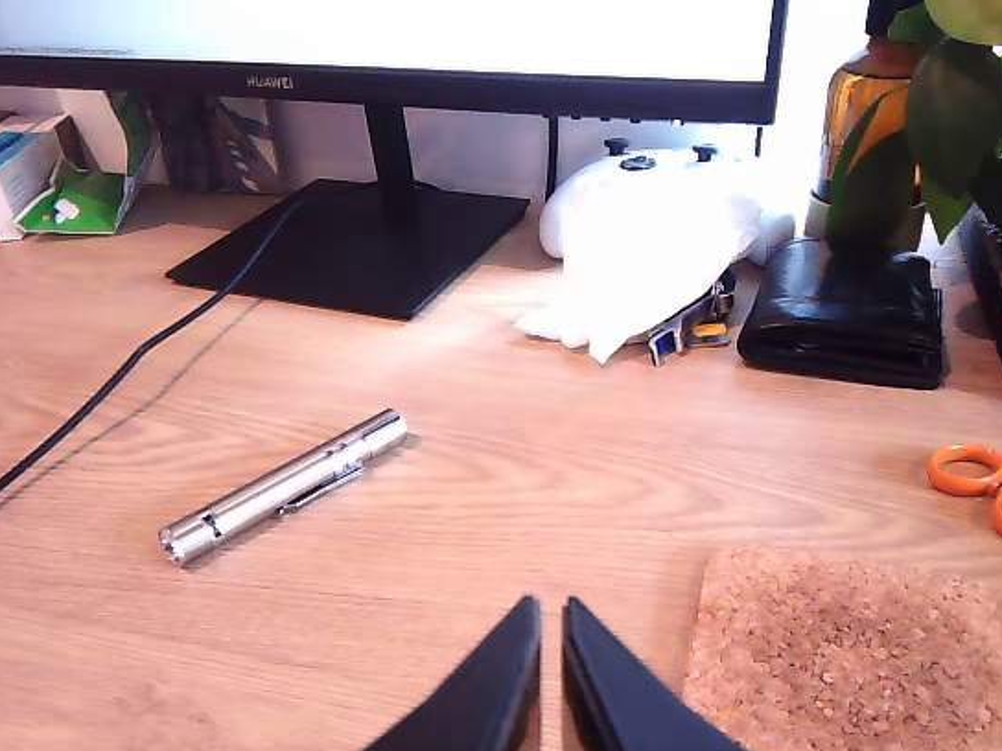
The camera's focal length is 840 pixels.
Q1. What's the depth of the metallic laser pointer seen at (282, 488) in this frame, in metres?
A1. 0.345 m.

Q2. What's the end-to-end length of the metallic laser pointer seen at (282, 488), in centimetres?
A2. 11.2 cm.

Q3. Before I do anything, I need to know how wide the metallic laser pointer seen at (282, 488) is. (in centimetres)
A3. 1.9 cm.

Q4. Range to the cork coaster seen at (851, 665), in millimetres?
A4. 264 mm.

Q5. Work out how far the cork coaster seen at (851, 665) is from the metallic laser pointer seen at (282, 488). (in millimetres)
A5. 224 mm.

